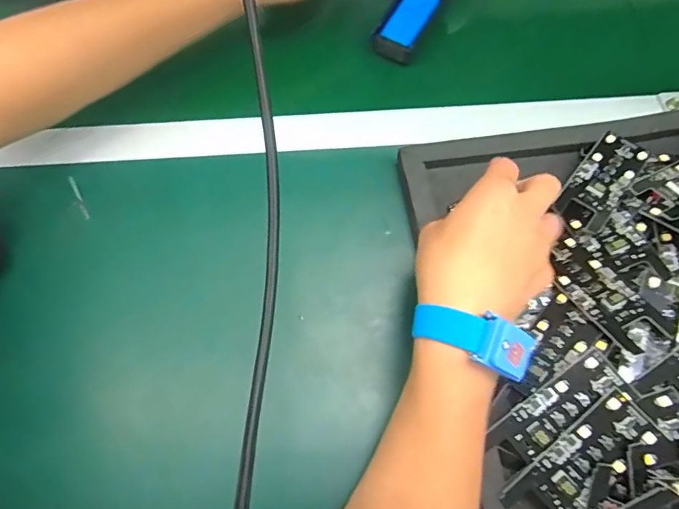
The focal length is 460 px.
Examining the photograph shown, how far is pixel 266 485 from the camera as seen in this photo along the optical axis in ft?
1.08

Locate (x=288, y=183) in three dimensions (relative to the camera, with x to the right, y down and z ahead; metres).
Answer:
(-0.046, -0.064, 0.410)

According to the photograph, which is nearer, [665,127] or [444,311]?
[444,311]

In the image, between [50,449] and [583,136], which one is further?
[583,136]

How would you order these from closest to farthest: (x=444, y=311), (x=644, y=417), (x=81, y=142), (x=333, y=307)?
(x=444, y=311) → (x=644, y=417) → (x=333, y=307) → (x=81, y=142)

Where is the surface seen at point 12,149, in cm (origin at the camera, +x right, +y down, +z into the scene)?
(-29.3, -9.4, 40.3)

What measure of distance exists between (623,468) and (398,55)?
0.39 meters

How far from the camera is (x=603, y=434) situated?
296mm

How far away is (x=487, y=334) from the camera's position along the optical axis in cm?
25.3

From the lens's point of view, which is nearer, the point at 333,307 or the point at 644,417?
the point at 644,417

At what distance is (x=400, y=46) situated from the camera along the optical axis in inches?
17.64

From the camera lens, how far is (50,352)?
36.1cm

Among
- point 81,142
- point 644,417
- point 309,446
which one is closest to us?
point 644,417

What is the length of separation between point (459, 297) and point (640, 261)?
0.572ft

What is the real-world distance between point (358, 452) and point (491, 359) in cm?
13.7

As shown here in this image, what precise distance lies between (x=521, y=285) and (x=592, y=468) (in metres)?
0.12

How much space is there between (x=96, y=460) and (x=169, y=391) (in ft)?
0.23

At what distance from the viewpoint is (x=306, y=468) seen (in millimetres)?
332

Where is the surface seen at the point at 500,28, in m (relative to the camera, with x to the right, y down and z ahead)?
(0.357, -0.501, 1.025)

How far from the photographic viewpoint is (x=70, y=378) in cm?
36.1

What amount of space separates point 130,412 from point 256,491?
121 millimetres

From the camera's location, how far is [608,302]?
0.33m

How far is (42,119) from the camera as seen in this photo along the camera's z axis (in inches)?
14.28
